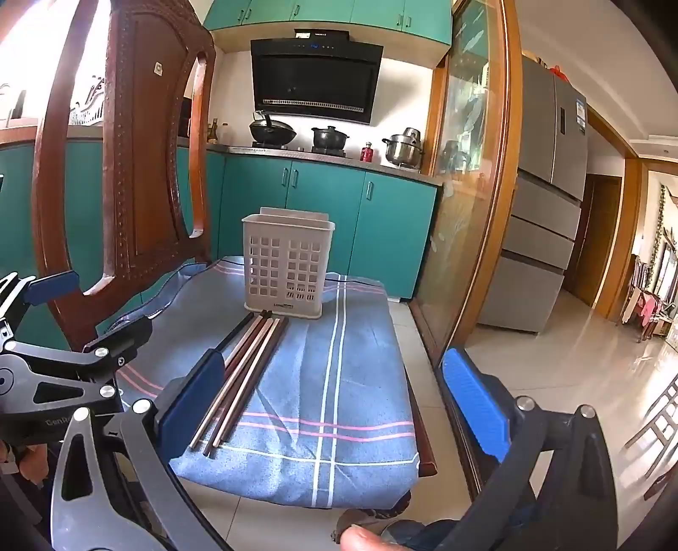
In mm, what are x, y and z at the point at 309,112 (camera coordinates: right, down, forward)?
(-186, -1182, 1612)

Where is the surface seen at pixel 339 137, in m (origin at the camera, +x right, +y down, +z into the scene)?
(0.028, -0.875, 1.483)

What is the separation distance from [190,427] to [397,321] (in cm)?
140.3

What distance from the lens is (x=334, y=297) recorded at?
0.49 m

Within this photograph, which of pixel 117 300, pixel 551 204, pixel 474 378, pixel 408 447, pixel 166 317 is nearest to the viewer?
pixel 474 378

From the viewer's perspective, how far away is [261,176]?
1.36 metres

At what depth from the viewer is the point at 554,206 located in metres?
1.13

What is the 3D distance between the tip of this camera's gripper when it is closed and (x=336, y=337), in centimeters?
24.9

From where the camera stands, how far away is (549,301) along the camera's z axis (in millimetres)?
1319

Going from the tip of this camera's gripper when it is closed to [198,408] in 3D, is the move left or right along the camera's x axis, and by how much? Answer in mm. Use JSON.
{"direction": "left", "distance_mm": 52}

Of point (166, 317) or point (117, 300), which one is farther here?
point (166, 317)

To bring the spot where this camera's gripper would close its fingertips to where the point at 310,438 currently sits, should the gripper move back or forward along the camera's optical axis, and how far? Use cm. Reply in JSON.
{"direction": "forward", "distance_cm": 7.5}

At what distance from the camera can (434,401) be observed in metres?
0.86

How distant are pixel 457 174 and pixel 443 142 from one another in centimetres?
40.8

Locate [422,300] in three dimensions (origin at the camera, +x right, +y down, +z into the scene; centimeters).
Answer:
(50.2, 14.2, 144.2)

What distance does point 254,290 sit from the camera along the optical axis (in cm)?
41.2

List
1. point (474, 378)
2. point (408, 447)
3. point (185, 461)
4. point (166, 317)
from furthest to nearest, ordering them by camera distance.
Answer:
point (166, 317), point (408, 447), point (185, 461), point (474, 378)

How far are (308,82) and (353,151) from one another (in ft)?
2.02

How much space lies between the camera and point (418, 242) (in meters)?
1.48

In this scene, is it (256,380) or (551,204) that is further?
(551,204)

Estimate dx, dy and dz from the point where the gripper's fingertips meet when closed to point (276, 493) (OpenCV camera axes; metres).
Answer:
(-0.048, 0.137, 0.020)

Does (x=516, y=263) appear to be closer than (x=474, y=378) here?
No

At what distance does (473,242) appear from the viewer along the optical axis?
3.044 ft

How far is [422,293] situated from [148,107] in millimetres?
1474

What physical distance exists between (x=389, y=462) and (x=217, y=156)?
1.49 metres

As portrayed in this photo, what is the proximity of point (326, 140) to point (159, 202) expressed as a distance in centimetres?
137.8

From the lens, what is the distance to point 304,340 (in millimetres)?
358
